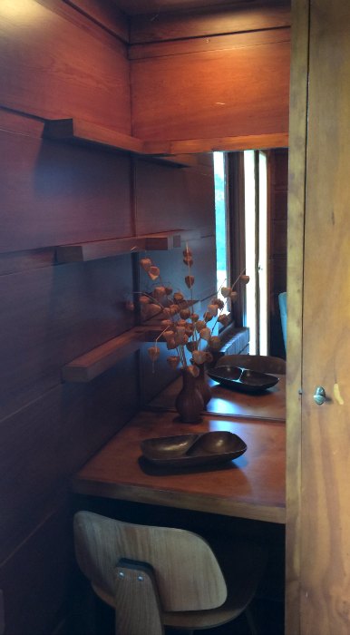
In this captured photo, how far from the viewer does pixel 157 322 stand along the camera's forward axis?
201 cm

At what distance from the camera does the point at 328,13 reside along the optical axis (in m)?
1.13

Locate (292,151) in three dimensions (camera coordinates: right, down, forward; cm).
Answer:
(24, -34, 120)

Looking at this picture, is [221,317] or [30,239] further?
[221,317]

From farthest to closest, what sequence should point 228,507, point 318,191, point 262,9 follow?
point 262,9
point 228,507
point 318,191

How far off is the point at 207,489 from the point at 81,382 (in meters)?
0.41

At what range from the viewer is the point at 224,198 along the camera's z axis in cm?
192

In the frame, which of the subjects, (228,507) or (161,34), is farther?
(161,34)

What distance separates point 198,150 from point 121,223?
0.31 m

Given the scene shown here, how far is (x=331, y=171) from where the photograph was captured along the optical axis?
1183mm

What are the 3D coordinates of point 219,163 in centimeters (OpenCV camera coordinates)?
(14, -49, 190)

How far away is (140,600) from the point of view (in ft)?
4.22

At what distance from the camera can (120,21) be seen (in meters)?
1.75

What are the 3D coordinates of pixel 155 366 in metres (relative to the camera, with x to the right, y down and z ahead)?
(-0.07, 0.17, 2.11)

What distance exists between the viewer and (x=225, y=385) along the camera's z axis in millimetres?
2086

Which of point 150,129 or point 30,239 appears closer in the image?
point 30,239

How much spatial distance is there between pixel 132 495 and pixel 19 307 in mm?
580

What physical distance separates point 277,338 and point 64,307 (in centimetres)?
70

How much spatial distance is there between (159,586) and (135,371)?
31.6 inches

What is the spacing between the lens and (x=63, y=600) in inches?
60.3

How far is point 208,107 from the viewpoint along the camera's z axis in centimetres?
183

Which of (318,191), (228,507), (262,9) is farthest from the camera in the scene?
(262,9)

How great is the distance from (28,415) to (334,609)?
83 centimetres
